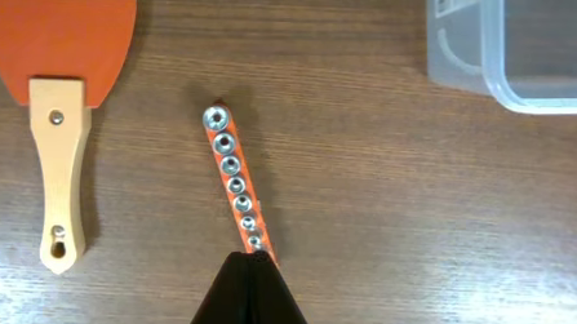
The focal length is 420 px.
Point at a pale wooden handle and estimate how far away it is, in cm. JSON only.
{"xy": [61, 115], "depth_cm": 26.8}
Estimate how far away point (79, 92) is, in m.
0.26
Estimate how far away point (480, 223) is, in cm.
28.4
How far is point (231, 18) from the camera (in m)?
0.27
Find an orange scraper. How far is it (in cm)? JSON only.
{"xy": [58, 35], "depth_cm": 26.3}
